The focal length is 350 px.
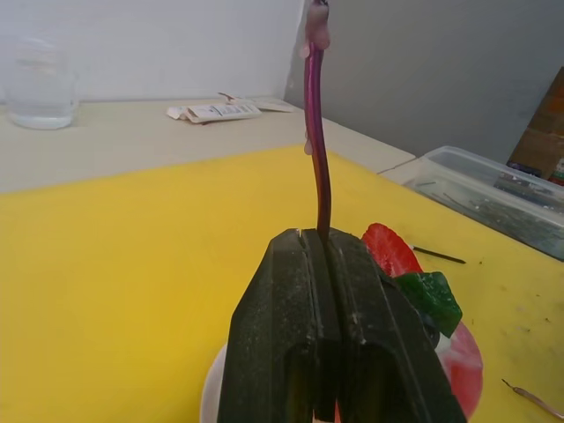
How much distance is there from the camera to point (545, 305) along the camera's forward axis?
27.9 centimetres

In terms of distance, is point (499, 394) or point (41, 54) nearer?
point (499, 394)

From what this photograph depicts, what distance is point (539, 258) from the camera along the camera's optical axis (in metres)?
0.344

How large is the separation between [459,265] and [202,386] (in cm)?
24.0

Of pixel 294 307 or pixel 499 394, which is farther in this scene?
pixel 499 394

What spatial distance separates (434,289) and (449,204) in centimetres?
35.2

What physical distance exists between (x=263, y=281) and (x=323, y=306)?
0.012m

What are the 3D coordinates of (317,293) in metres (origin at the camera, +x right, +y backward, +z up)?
(0.006, -0.063, -0.015)

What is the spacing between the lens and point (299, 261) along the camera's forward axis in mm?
70

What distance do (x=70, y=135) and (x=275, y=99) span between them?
49.3cm

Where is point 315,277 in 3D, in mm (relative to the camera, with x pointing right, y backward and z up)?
(6, -67, -13)

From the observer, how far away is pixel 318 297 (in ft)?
0.206

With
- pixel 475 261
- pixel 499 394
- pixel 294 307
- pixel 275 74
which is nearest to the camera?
pixel 294 307

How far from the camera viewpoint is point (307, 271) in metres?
0.068

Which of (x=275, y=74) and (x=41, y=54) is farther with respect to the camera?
(x=275, y=74)

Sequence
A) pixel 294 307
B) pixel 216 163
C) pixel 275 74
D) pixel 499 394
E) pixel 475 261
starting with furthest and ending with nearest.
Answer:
pixel 275 74 > pixel 216 163 > pixel 475 261 > pixel 499 394 > pixel 294 307

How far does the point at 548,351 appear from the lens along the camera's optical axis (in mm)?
234

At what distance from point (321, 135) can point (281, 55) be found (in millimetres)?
776

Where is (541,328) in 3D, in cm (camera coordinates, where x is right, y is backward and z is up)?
(19.0, -25.3, -8.6)

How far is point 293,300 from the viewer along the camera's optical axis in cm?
6.1

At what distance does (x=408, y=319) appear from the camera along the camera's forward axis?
62mm

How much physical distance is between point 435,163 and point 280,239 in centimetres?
41.4

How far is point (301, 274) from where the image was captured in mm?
67
